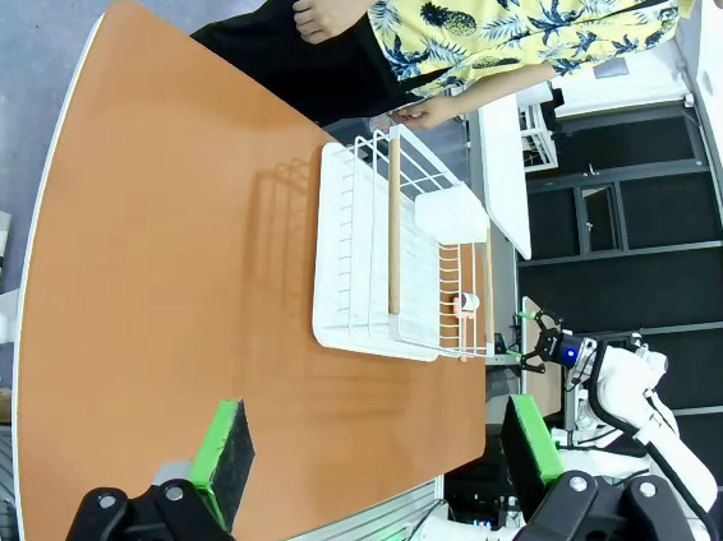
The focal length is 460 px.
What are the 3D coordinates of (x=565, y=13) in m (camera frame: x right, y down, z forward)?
(0.353, -0.453, 0.668)

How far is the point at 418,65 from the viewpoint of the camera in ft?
2.638

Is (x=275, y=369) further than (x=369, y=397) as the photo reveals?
No

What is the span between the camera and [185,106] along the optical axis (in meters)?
0.470

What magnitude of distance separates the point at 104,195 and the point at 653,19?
2.999 feet

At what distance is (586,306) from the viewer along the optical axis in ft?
13.207

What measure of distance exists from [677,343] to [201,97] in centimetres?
431.4

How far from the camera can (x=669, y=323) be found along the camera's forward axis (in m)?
3.524

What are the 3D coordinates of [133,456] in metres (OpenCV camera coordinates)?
(-0.212, 0.170, 0.369)

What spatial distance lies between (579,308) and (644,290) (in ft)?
2.172

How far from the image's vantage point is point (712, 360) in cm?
322.1

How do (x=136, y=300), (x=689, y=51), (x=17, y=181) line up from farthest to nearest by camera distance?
(x=689, y=51), (x=17, y=181), (x=136, y=300)

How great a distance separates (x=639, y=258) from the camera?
3.800 m

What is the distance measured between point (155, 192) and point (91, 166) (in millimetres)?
77

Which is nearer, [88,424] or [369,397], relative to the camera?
[88,424]

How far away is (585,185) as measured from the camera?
13.867 feet

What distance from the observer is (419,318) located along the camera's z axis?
0.920 m

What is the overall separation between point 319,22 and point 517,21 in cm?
34.1

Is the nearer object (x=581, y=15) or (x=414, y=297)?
(x=581, y=15)

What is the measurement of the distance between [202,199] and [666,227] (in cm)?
442.1

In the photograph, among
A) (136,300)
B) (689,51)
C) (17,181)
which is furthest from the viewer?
(689,51)

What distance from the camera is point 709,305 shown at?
332.2 centimetres

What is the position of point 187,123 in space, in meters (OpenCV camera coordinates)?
(-0.193, -0.164, 0.472)
